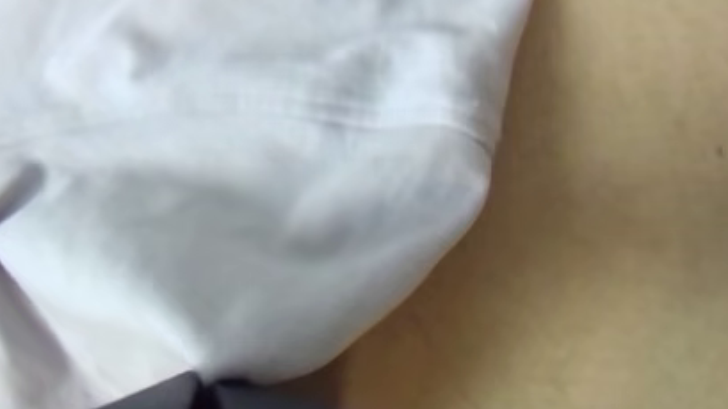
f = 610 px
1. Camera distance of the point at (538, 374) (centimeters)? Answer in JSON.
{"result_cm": 16}
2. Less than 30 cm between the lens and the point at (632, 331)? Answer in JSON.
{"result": true}
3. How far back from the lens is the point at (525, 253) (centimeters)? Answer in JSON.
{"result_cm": 16}
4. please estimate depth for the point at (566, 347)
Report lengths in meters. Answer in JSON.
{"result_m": 0.16}
